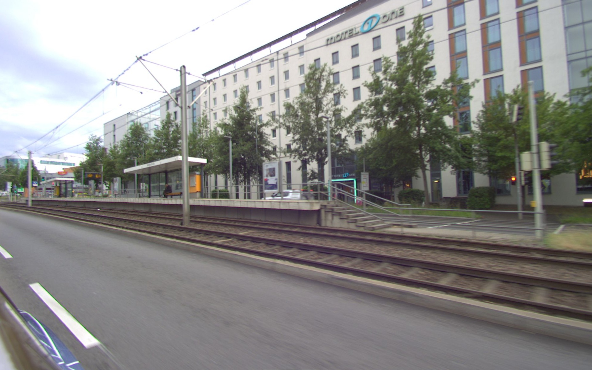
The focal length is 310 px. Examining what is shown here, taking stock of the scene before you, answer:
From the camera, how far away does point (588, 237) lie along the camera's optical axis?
8844mm

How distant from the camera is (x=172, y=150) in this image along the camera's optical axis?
53784mm

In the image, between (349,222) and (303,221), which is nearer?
(349,222)

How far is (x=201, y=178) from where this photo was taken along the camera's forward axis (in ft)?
78.3

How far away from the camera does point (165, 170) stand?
27.4 metres

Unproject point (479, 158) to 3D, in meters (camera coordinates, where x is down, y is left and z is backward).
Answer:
(-2.12, -15.95, -26.03)

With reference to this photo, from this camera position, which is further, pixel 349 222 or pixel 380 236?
pixel 349 222

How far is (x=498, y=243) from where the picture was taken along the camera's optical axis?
9.31 m

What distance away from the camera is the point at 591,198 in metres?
24.9

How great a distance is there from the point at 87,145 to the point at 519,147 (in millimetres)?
84081

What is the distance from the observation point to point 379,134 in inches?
1237

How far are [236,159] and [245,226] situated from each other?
24472 mm

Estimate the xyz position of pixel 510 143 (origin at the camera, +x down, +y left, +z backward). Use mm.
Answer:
(-2941, -16361, -23019)

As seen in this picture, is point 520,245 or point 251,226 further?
point 251,226

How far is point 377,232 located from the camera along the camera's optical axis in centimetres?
1198

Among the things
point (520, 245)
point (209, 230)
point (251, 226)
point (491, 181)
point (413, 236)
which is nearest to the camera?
point (520, 245)

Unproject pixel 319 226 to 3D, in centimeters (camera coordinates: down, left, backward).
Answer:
(188, -128, -1396)

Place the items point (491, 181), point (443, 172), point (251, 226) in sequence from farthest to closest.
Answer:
point (443, 172), point (491, 181), point (251, 226)

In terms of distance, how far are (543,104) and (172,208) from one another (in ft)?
98.0

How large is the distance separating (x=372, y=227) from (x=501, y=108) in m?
21.0

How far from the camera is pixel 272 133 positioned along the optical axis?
47.7 meters

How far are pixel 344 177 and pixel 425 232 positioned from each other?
85.3 feet

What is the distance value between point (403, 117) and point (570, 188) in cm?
1664
